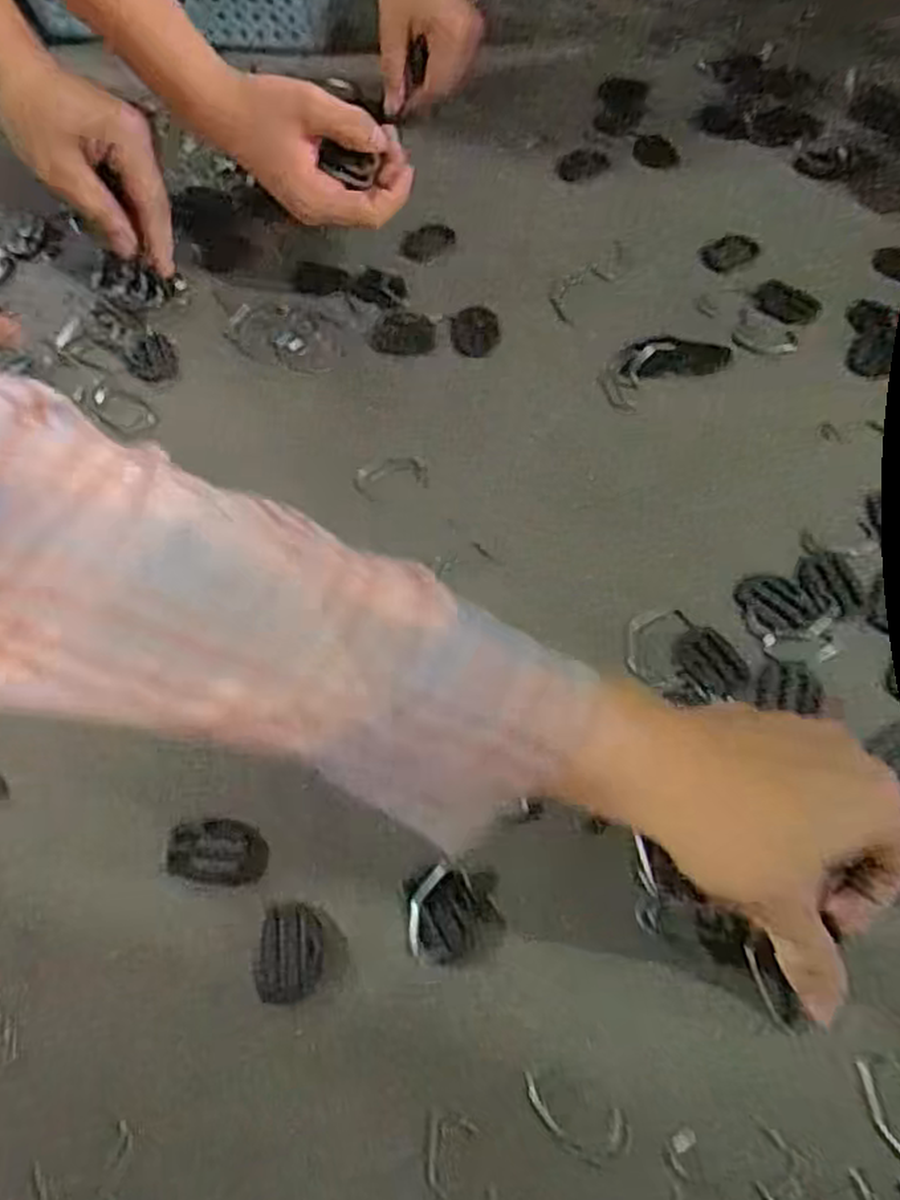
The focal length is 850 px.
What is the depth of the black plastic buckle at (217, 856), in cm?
34.2
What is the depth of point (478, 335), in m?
0.477
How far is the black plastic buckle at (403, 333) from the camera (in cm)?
48.4
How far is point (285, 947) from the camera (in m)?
0.320
